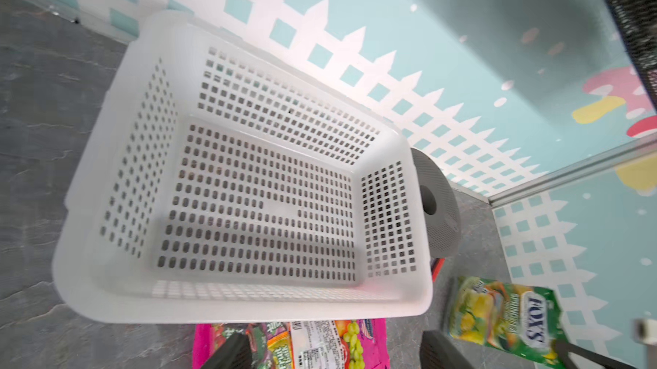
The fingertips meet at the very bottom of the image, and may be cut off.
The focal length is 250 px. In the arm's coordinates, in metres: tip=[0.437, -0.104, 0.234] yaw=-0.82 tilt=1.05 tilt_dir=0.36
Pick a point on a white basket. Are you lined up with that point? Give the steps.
White basket: pixel (244, 204)
Going straight down, the gripper lands at: (218, 344)
Gap right in the image ~ 0.003 m
Gap up in the image ~ 0.157 m
Image right, in the arm's axes = (cos(yaw), sin(yaw)) = (cos(-0.82), sin(-0.82)) = (0.682, -0.731)
Image up, in the arm's axes = (-sin(yaw), cos(yaw)) = (0.731, 0.682)
Move = gap right * image right + gap up * image up = 0.003 * (0.682, -0.731) + 0.157 * (0.731, 0.682) = (0.117, 0.105) m
Target = tip + move = (0.437, -0.104) + (0.117, 0.105) = (0.554, 0.001) m
Distance to move = sqrt(0.117**2 + 0.105**2) = 0.157 m
Lined up (within 0.02 m)? 0.157 >= 0.02, so no
